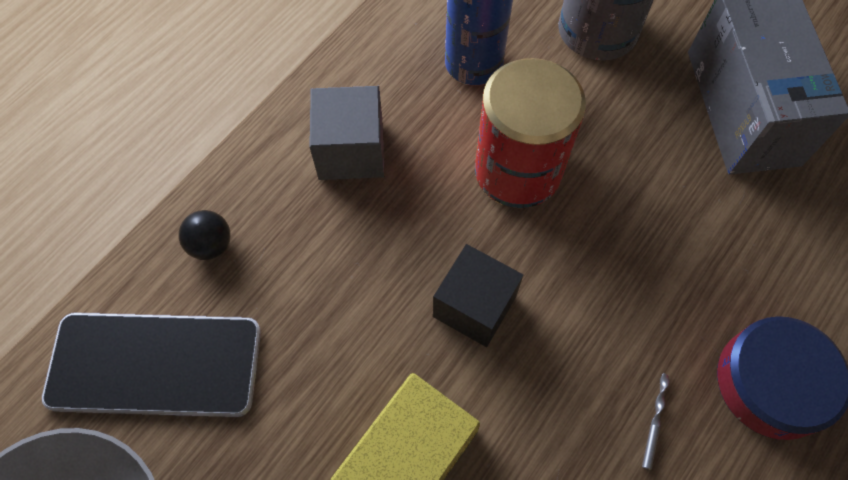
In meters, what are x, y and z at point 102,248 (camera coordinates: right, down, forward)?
(-0.557, 0.015, 1.277)

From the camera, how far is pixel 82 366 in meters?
0.554

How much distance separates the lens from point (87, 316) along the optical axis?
1.870 ft

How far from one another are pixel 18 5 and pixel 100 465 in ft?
4.282

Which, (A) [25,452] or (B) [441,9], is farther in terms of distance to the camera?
(B) [441,9]

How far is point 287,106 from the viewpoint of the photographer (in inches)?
25.88

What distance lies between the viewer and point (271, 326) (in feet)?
1.886

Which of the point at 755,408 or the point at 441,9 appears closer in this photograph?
the point at 755,408

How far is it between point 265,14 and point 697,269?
1145mm

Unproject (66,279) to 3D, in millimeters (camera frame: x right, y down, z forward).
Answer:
(-608, 67, 1254)

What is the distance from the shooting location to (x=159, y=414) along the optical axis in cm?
54.5

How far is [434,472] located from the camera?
500 mm

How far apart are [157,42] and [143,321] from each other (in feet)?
3.424

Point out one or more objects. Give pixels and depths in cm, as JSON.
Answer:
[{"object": "phone", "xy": [153, 365], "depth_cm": 55.4}]

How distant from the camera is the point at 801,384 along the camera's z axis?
1.706ft

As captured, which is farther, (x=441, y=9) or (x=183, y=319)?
(x=441, y=9)

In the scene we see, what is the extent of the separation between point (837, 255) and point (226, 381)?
0.493 m

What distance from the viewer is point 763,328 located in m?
0.537
